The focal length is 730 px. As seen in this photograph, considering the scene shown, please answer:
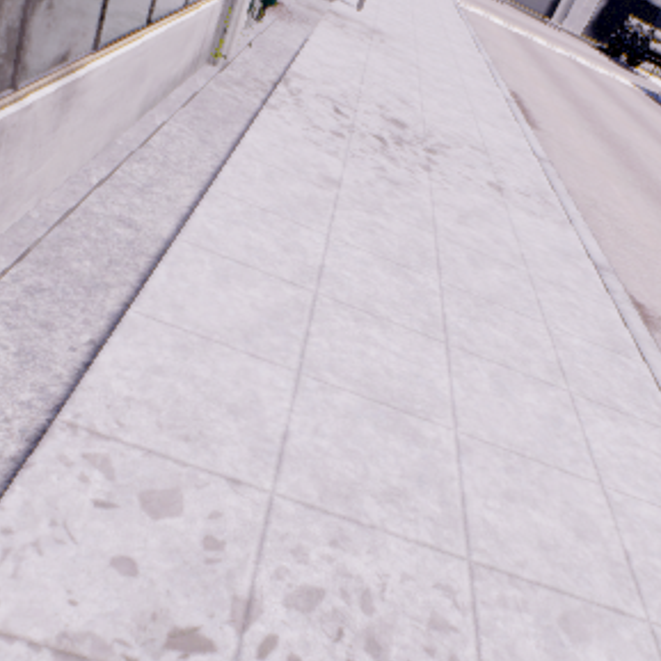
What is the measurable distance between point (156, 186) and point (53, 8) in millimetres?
2240

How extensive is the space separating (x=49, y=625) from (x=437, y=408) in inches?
127

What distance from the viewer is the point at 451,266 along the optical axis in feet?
26.3

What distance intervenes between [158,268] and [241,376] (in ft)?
4.19

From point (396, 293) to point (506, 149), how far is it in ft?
26.6

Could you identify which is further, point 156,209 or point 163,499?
point 156,209

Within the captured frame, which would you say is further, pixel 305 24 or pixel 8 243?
pixel 305 24

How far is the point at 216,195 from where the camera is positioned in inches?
282

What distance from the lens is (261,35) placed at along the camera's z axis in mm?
14341

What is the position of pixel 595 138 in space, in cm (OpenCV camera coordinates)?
(778, -561, 2103)

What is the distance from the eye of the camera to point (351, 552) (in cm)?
406

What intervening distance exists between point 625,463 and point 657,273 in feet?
23.0

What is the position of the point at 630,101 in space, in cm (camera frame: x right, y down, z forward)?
(1424, -1084, 3404)

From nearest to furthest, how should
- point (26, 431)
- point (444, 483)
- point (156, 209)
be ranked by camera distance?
point (26, 431)
point (444, 483)
point (156, 209)

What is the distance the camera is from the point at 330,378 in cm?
536

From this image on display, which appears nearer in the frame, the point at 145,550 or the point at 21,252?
the point at 145,550

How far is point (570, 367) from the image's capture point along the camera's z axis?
7077 mm

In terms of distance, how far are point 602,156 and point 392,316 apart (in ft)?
48.6

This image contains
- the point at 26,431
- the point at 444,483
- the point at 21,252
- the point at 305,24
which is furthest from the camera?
the point at 305,24

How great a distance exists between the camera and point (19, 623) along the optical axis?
3.07 metres

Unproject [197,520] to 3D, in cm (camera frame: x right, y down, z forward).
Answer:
(-68, 99, 385)

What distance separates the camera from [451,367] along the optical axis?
618 centimetres

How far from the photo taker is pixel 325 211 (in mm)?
7909
